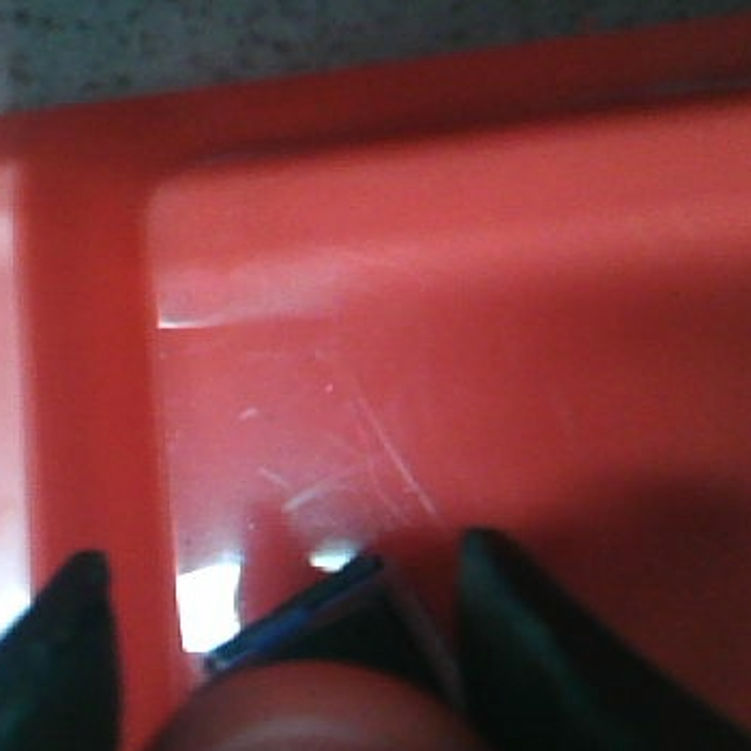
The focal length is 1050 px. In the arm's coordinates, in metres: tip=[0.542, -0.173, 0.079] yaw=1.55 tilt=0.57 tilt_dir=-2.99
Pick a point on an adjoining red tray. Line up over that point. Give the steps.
Adjoining red tray: at (273, 329)
Spot straight below the gripper: (301, 626)
Gap right in the picture ≈ -0.009 m
Gap up in the picture ≈ 0.044 m
Picture right, in the arm's axes = (cos(yaw), sin(yaw)) = (cos(1.55), sin(1.55)) = (0.021, 1.000)
Picture up, in the arm's axes = (-sin(yaw), cos(yaw)) = (-1.000, 0.021)
Move = gap right × picture right + gap up × picture up = -0.009 × (0.021, 1.000) + 0.044 × (-1.000, 0.021) = (-0.044, -0.008) m
Goal = tip + move = (0.542, -0.173) + (-0.044, -0.008) = (0.498, -0.181) m
Distance to move = √((-0.044)² + (-0.008)²) = 0.045 m
Lined up already (within 0.02 m)? 0.045 ≥ 0.02, so no
